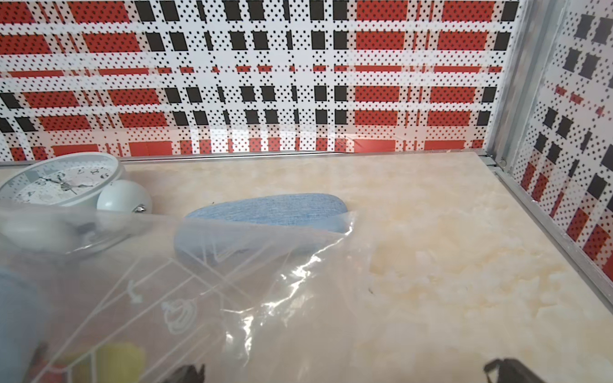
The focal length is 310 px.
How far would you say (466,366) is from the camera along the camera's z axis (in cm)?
19.7

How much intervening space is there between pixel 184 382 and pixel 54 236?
0.267 meters

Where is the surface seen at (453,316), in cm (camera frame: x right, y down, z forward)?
(12.0, 9.5, 23.0)

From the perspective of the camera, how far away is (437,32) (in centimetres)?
42.2

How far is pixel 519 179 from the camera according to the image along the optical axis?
1.410ft

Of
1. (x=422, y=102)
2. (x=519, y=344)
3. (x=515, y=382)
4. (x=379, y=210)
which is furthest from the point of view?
(x=422, y=102)

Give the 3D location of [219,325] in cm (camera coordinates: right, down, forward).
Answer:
(-6.7, 9.9, 24.6)

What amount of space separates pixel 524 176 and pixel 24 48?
713 millimetres

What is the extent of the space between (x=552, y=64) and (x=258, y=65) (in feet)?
1.289

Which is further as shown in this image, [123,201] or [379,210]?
[379,210]

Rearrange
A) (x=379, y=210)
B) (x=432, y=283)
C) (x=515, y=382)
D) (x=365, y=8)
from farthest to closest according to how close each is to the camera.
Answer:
(x=365, y=8), (x=379, y=210), (x=432, y=283), (x=515, y=382)

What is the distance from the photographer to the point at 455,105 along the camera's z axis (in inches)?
18.31

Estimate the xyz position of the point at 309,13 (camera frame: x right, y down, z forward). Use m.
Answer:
(0.008, -0.219, 0.426)

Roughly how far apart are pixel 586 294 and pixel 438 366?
164 mm

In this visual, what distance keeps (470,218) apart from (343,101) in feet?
0.825

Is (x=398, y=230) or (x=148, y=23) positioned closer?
(x=398, y=230)

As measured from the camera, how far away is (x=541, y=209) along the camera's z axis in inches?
15.24

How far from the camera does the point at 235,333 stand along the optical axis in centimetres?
23.7

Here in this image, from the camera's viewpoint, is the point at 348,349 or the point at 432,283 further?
the point at 432,283

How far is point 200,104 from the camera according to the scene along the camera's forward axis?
0.500 m

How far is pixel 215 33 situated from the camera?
1.467 ft

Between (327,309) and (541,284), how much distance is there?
0.197 metres

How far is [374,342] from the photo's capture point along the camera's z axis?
21.9 centimetres
